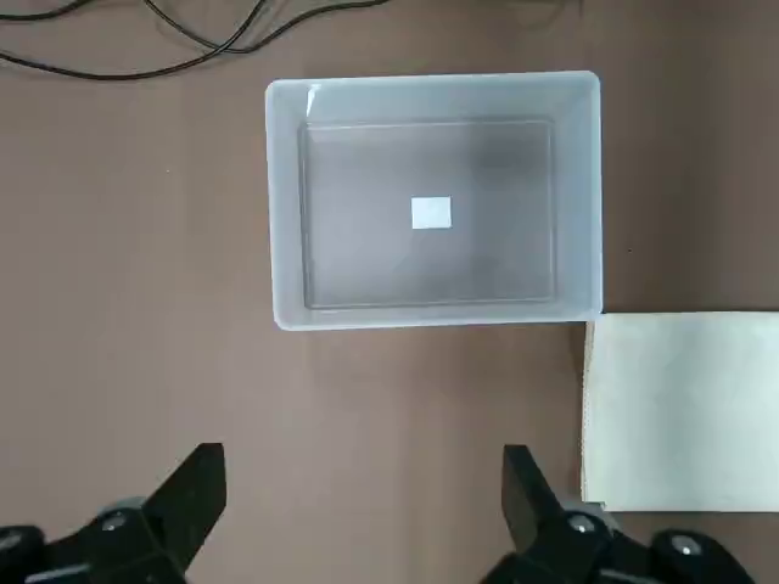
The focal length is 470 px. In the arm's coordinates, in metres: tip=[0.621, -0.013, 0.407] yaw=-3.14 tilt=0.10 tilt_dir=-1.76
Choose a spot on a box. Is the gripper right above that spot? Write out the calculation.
Box: pixel (431, 201)
Where the gripper would land: (384, 331)
Gap right in the image ≈ 0.056 m
Gap up in the image ≈ 0.154 m
Image right, in the arm's axes = (cos(yaw), sin(yaw)) = (cos(-3.14), sin(-3.14)) = (-1.000, -0.002)
Image up, in the arm's axes = (-sin(yaw), cos(yaw)) = (0.002, -1.000)
Move = gap right × image right + gap up × image up = 0.056 × (-1.000, -0.002) + 0.154 × (0.002, -1.000) = (-0.056, -0.154) m
Target = tip + move = (0.621, -0.013) + (-0.056, -0.154) = (0.565, -0.167) m
Distance to move = √((-0.056)² + (-0.154)²) = 0.164 m
Lined up (within 0.02 m)? 0.164 ≥ 0.02, so no
